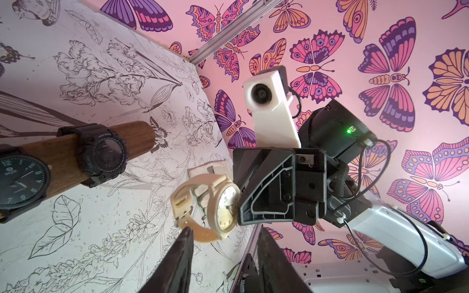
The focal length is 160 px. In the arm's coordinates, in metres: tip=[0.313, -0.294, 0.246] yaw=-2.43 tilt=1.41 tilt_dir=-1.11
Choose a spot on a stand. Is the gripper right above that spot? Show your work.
Stand: pixel (64, 154)
Where the gripper would land: (53, 280)
Offset right in the image: about -0.076 m (as if seen from straight overhead; perspective puts the point's pixel right of the landing spot)
Offset up in the image: about 0.077 m
Image right, in the arm's axes = (cos(yaw), sin(yaw)) = (cos(-2.43), sin(-2.43)) = (-0.757, -0.653)
Image up, in the arm's axes = (-sin(yaw), cos(yaw)) = (0.653, -0.757)
Move = offset right * image right + offset up * image up = -0.076 * (-0.757, -0.653) + 0.077 * (0.653, -0.757) = (0.108, -0.009) m
New position = tip + move = (0.313, -0.294) + (0.108, -0.009) = (0.421, -0.303) m
Length of the move = sqrt(0.108^2 + (-0.009)^2) = 0.108 m
Lined up (within 0.02 m)? 0.108 >= 0.02, so no
